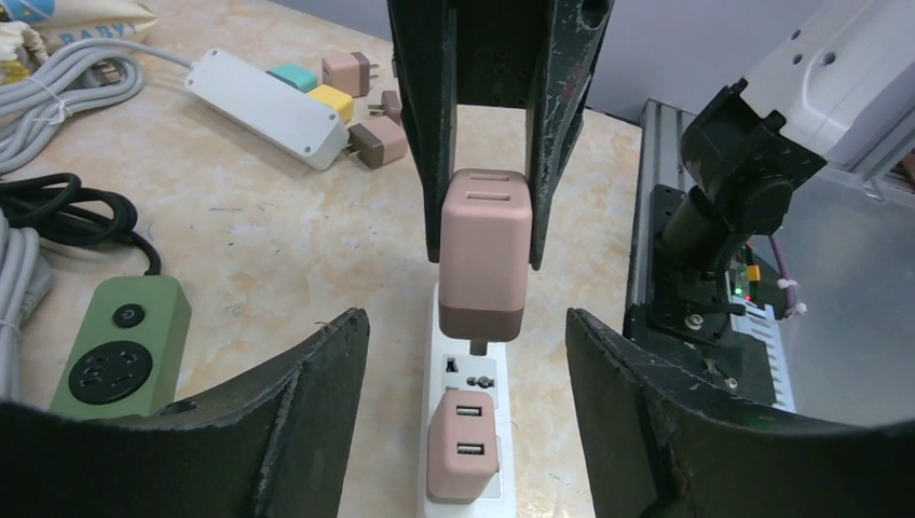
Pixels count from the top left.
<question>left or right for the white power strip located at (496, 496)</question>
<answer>Looks like right.</answer>
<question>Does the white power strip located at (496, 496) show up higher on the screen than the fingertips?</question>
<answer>No.</answer>
